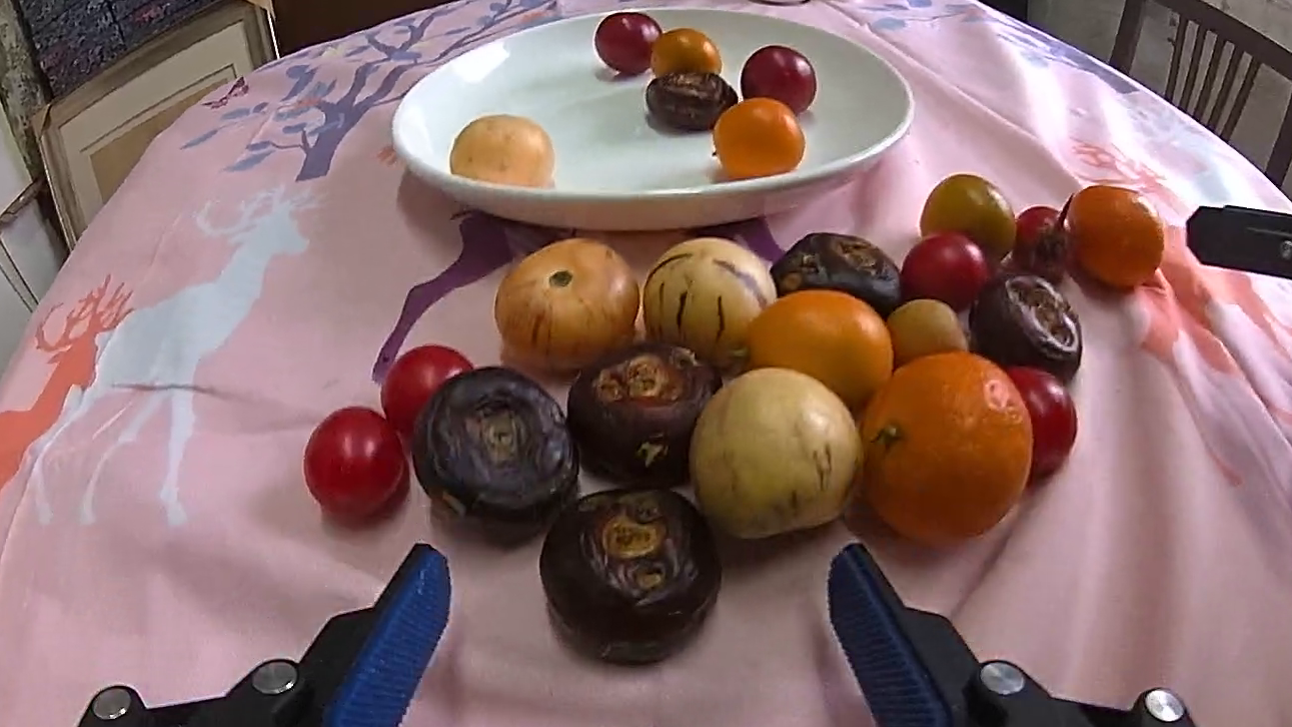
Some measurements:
> If you stood in front of the camera looking at it, would the small orange at pixel x=944, y=431 be on your left?
yes
> To move the view from the small orange at pixel x=944, y=431 over to the dark brown fruit at pixel x=632, y=571, should the frame pan right or left?
left
